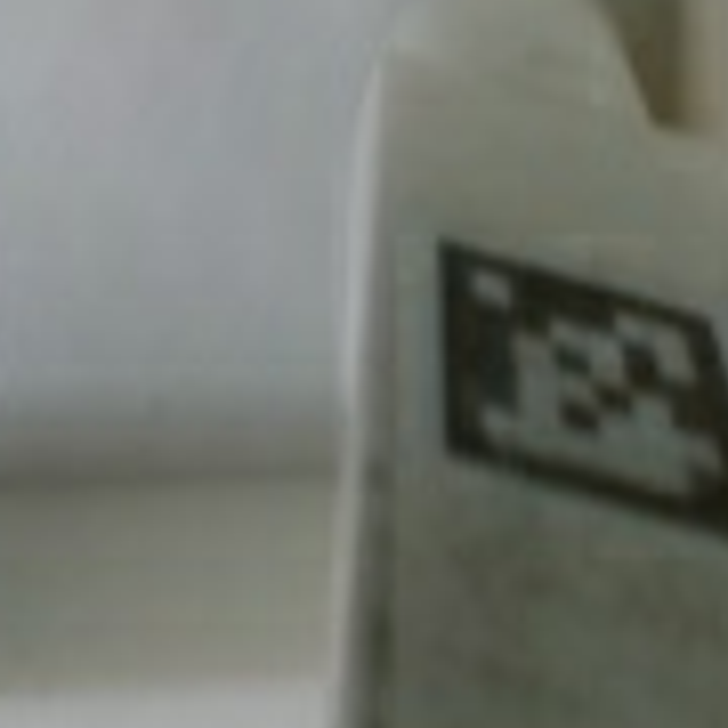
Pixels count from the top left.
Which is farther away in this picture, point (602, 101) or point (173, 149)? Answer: point (173, 149)
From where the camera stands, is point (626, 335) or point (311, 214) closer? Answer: point (626, 335)
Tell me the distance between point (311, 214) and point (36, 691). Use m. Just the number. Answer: 0.041
